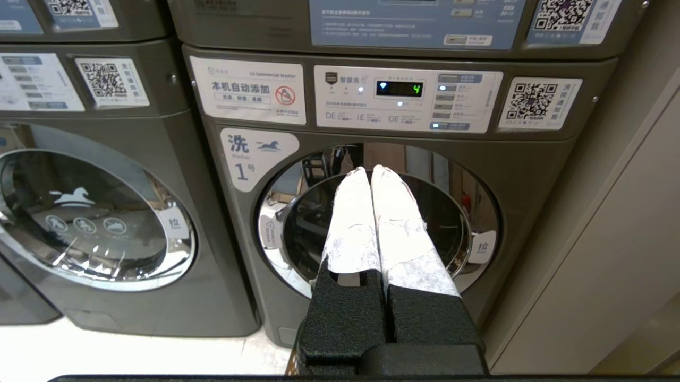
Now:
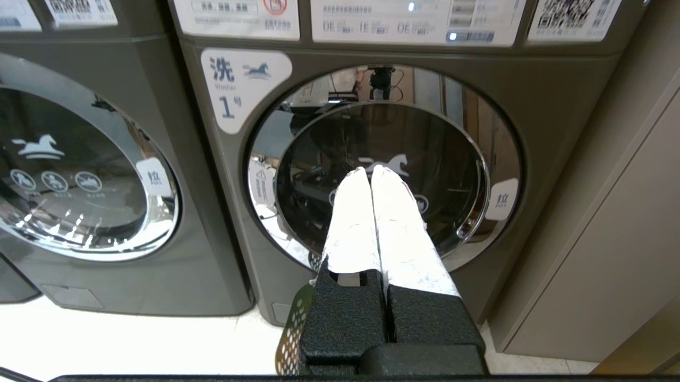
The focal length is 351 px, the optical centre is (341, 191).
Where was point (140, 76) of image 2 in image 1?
[166, 144]
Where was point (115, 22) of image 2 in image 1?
[146, 103]
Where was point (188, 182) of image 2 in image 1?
[204, 227]
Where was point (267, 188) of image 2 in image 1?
[276, 235]
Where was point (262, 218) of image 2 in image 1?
[270, 258]
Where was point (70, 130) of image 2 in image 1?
[102, 184]
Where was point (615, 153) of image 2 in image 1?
[579, 211]
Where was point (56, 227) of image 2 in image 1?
[86, 262]
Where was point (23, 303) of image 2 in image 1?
[45, 324]
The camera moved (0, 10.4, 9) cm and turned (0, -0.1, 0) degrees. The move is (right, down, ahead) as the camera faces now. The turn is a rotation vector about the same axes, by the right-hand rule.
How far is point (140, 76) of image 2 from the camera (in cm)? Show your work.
Match in image 1: (166, 144)
Lens distortion: small
Corrected for the turn = (166, 144) rotated by (0, 0.1, 0) degrees = (167, 144)
Parallax in y = 144 − 76 = 68 px
Pixels from centre = 144 − 191 = -47 px
Depth = (focal length × move down − pixels from centre × move ahead) / parallax = (351 × 10.4 − (-47) × 9) / 68 = (3650.4 − (-423)) / 68 = 4073.4 / 68 = 59.9 cm
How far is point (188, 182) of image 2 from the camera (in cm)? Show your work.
Match in image 1: (204, 227)
Lens distortion: small
Corrected for the turn = (204, 227) rotated by (0, 0.1, 0) degrees = (205, 227)
Parallax in y = 227 − 182 = 45 px
Pixels from centre = 227 − 191 = 36 px
Depth = (focal length × move down − pixels from centre × move ahead) / parallax = (351 × 10.4 − 36 × 9) / 45 = (3650.4 − 324) / 45 = 3326.4 / 45 = 73.9 cm
